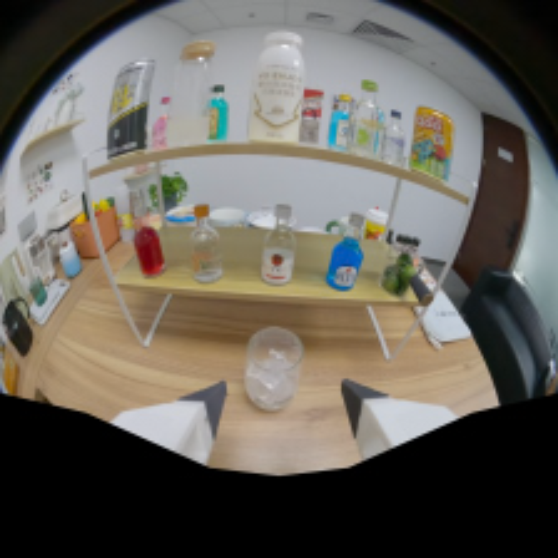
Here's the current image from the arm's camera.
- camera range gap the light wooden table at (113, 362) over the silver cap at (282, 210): 72 mm.
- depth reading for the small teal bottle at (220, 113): 233 mm.
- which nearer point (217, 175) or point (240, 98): Point (240, 98).
